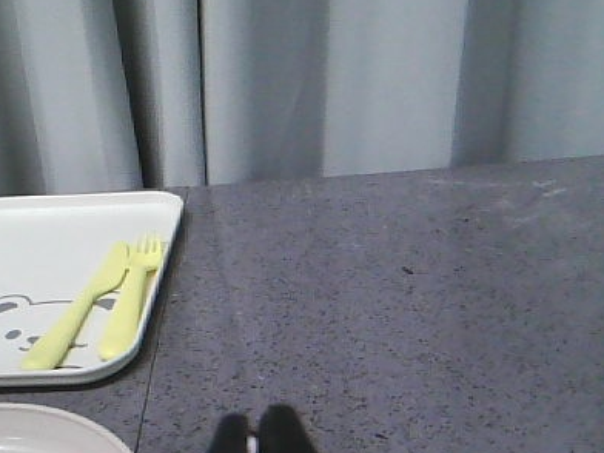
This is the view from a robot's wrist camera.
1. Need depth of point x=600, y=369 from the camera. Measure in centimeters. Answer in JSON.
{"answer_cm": 42.9}
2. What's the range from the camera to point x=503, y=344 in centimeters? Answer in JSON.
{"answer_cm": 45.2}
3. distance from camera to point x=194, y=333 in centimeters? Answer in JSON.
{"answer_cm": 47.1}
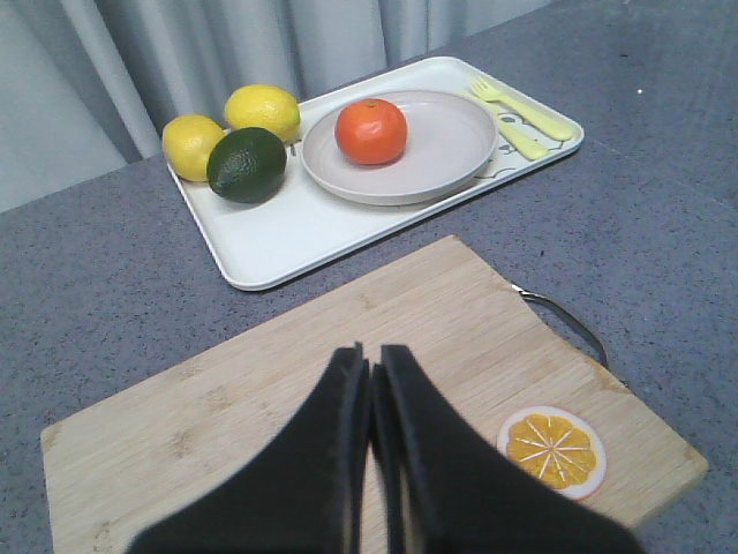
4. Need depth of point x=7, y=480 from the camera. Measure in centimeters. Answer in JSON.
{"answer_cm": 36.7}
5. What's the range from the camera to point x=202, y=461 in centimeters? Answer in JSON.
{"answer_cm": 34.3}
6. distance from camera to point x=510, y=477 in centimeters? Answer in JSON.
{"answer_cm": 7.1}
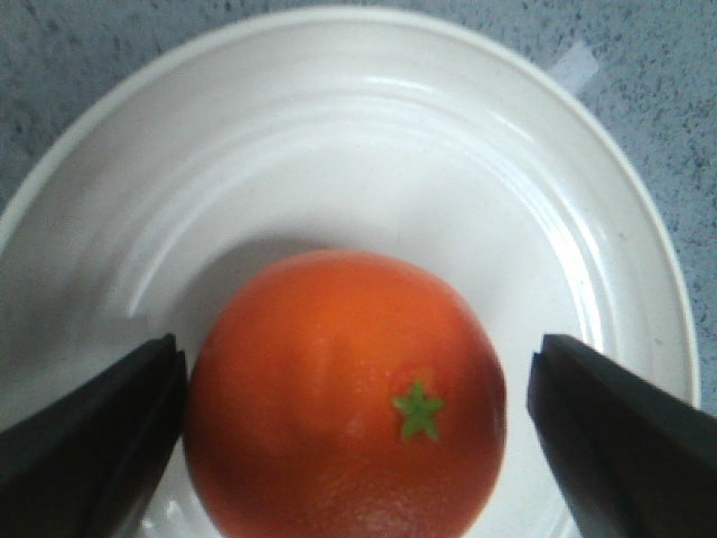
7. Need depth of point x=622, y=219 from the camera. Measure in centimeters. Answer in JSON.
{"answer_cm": 17.5}
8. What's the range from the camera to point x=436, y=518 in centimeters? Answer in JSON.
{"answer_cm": 10.0}
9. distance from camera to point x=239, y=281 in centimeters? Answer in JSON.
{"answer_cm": 14.9}
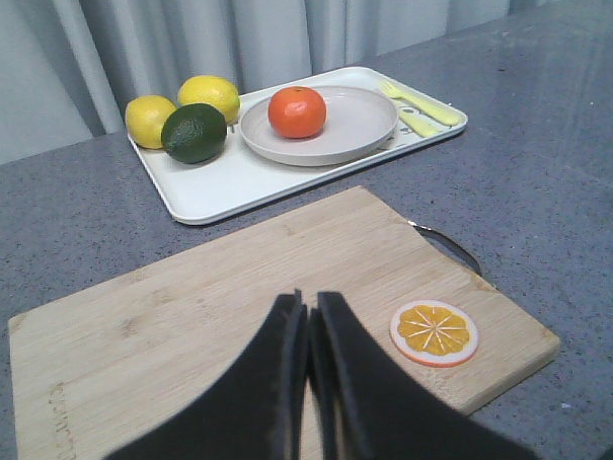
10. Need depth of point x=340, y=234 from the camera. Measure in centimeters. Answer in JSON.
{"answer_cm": 44.5}
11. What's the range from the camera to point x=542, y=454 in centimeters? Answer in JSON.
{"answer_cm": 29.3}
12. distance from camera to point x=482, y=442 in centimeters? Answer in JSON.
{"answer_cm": 6.4}
